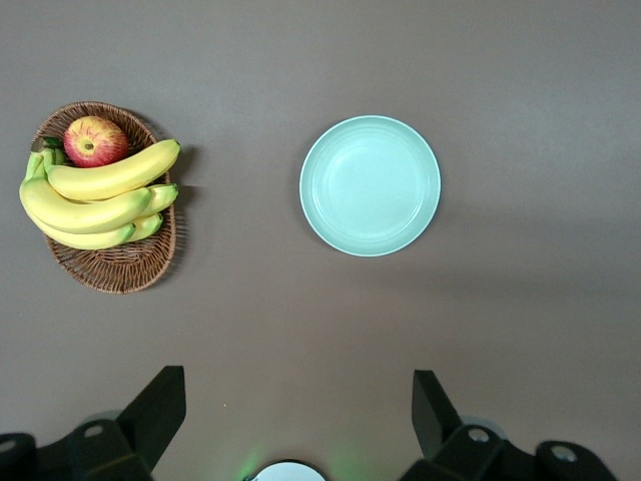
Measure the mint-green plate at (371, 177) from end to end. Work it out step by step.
Real size ~ 20.1 cm
Opposite edges: (370, 115), (370, 256)
Size in pixels = 256 - 115 = 141 px
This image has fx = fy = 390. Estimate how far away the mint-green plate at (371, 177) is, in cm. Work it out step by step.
Distance = focal length * real size / size in pixels = 390 * 20.1 / 141 = 55.6 cm
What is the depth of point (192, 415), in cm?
68.0
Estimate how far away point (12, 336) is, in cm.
65.7
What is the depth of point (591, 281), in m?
0.600
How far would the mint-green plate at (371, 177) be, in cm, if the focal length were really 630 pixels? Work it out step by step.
Distance = focal length * real size / size in pixels = 630 * 20.1 / 141 = 89.8 cm
